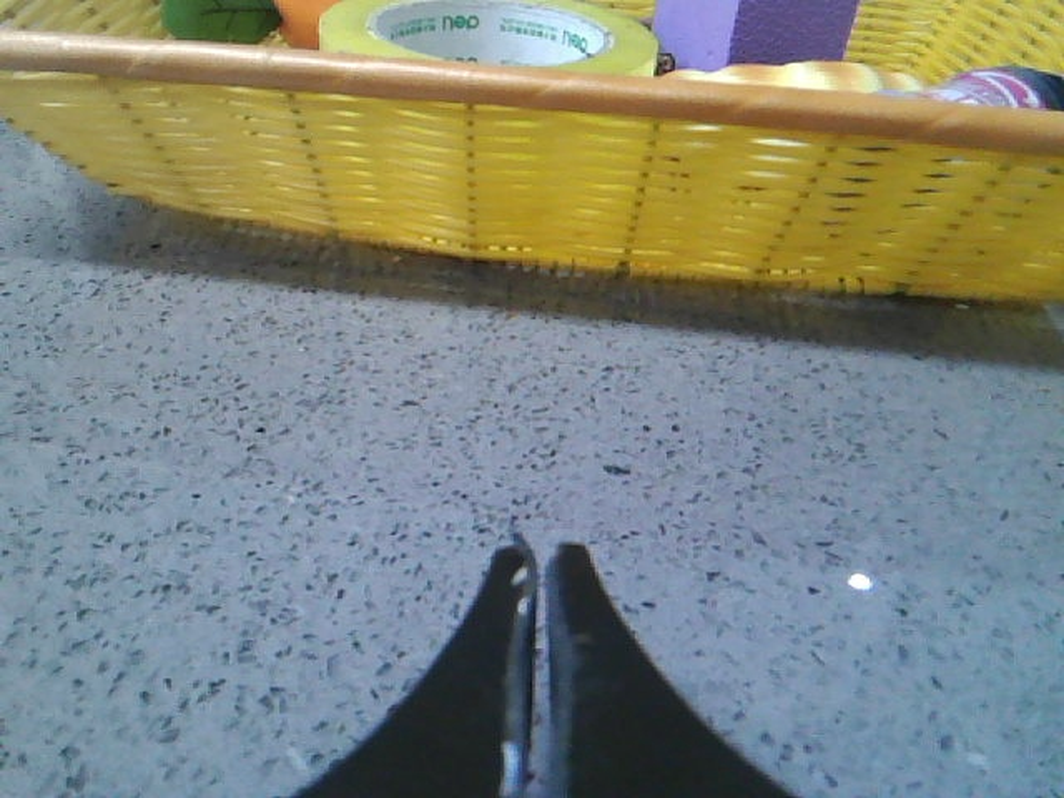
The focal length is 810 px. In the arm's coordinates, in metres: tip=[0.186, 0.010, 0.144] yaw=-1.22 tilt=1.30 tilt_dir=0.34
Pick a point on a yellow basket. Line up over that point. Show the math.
Yellow basket: pixel (544, 167)
Going straight down, the gripper lands at: (535, 750)
Error right in the image ≈ 0.003 m
Error up in the image ≈ 0.128 m
Image right, in the arm's axes = (cos(yaw), sin(yaw)) = (cos(-1.22), sin(-1.22)) = (0.344, -0.939)
Image up, in the arm's axes = (-sin(yaw), cos(yaw)) = (0.939, 0.344)
Move = error right · image right + error up · image up = 0.003 · (0.344, -0.939) + 0.128 · (0.939, 0.344) = (0.121, 0.041) m
Goal = tip + move = (0.186, 0.010) + (0.121, 0.041) = (0.307, 0.051) m
Distance to move = √(0.121² + 0.041²) = 0.128 m
Lined up before the move (within 0.02 m)? 0.128 ≥ 0.02, so no
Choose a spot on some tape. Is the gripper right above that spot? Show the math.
Tape: pixel (562, 34)
Going straight down, the gripper lands at: (535, 750)
Error right in the image ≈ 0.012 m
Error up in the image ≈ 0.239 m
Image right, in the arm's axes = (cos(yaw), sin(yaw)) = (cos(-1.22), sin(-1.22)) = (0.344, -0.939)
Image up, in the arm's axes = (-sin(yaw), cos(yaw)) = (0.939, 0.344)
Move = error right · image right + error up · image up = 0.012 · (0.344, -0.939) + 0.239 · (0.939, 0.344) = (0.229, 0.071) m
Goal = tip + move = (0.186, 0.010) + (0.229, 0.071) = (0.415, 0.081) m
Distance to move = √(0.229² + 0.071²) = 0.240 m
Lined up (within 0.02 m)? 0.240 ≥ 0.02, so no
